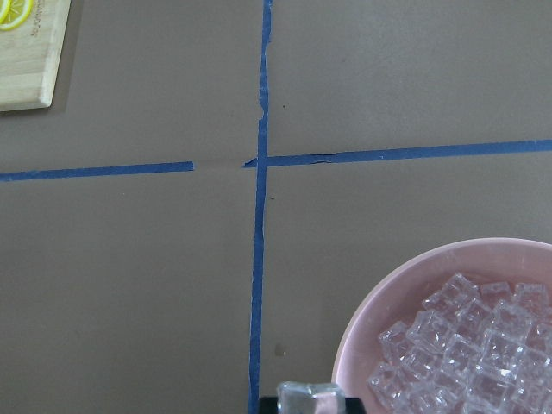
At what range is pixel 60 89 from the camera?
1.546 feet

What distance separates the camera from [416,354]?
0.946ft

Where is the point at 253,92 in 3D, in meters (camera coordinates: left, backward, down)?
(0.025, -0.415, -0.118)

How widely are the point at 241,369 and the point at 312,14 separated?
0.361 metres

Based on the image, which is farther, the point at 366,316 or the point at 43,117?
the point at 43,117

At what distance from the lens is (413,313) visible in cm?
30.0

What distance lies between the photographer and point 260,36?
429mm

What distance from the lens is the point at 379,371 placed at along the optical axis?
0.973 feet

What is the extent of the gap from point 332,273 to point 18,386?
1.087 ft

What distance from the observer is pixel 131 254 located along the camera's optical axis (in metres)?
0.402

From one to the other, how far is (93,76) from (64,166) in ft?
0.369

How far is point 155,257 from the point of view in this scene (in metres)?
0.396

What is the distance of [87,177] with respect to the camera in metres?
0.434

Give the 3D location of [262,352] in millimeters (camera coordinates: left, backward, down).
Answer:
(13, -353, 130)

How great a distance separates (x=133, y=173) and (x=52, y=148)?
112 millimetres

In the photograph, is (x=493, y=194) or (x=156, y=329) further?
(x=156, y=329)

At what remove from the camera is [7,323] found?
1.358ft

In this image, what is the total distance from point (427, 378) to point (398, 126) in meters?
0.217

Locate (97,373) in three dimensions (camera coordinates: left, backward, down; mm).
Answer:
(171, -381, 160)

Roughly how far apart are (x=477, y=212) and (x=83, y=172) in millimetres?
398

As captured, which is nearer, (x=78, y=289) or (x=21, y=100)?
(x=78, y=289)

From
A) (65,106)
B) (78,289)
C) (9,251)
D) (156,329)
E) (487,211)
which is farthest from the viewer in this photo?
(65,106)

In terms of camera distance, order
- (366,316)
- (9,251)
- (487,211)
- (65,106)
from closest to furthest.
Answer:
(366,316) < (487,211) < (9,251) < (65,106)
